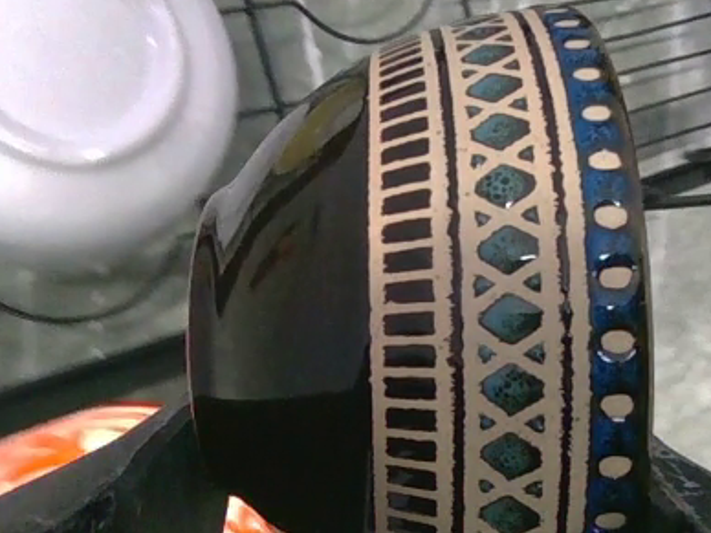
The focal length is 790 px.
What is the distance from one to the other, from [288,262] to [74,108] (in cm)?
13.0

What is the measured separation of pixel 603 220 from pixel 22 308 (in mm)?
238

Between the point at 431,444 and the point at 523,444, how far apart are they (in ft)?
0.035

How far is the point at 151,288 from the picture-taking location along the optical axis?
0.297m

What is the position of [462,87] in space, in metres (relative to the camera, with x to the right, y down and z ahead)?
(0.014, -0.023, 0.102)

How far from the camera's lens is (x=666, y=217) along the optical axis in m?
0.400

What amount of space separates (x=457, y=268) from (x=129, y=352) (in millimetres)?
223

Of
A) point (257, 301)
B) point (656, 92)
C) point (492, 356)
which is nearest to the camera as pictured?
point (492, 356)

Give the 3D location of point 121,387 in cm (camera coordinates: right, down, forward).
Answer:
(-6.9, 3.7, 24.5)

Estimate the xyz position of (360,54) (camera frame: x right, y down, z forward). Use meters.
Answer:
(0.003, -0.087, 0.331)

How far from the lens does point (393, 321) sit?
0.305 ft

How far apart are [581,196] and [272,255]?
0.138 feet

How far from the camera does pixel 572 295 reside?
87mm

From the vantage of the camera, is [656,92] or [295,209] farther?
[656,92]

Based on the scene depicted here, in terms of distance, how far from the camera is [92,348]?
0.289 meters

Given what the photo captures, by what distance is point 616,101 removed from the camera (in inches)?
3.80

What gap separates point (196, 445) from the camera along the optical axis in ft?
0.392

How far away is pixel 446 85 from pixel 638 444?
0.167ft

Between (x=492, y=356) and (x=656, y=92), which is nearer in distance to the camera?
(x=492, y=356)

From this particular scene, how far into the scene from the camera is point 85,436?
0.741ft

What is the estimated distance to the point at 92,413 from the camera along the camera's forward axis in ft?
0.758

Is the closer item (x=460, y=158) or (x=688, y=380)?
(x=460, y=158)

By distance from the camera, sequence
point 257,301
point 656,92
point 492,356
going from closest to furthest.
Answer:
point 492,356
point 257,301
point 656,92
